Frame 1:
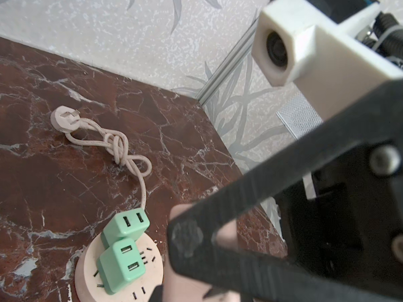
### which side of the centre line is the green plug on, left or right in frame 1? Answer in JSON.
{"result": "left"}

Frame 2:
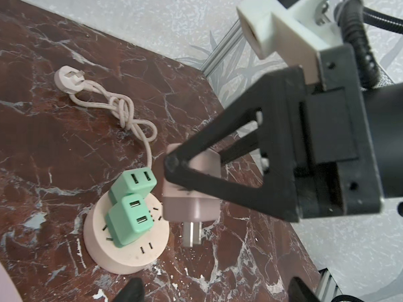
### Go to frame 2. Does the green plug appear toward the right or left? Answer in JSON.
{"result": "left"}

